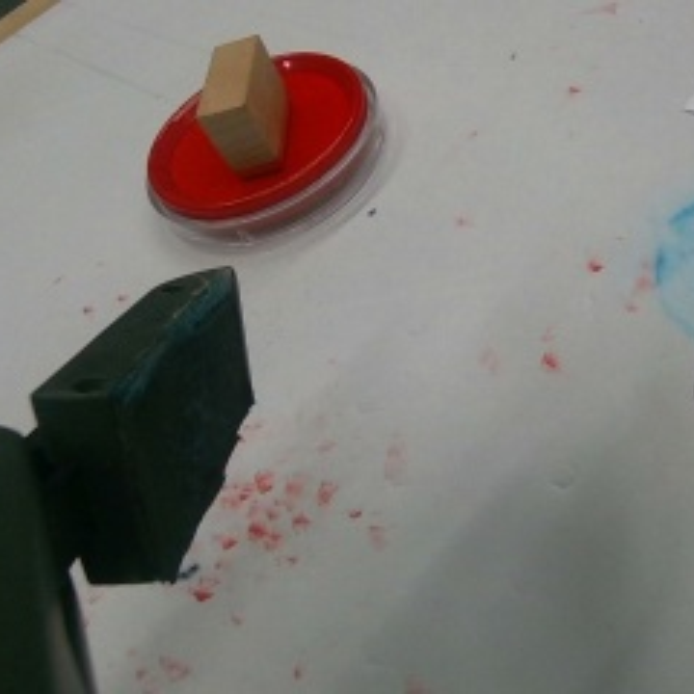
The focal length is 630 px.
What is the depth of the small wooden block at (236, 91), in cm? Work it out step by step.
True size ≈ 3.7 cm
Edge pixels: (222, 48), (263, 171)
Size in the image = √((263 - 222)² + (171 - 48)²) = 130 px
Depth = focal length × true size / size in the image = 630 × 3.7 / 130 = 17.9 cm
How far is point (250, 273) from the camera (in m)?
0.184
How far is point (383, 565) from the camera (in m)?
0.127
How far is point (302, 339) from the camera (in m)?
0.165
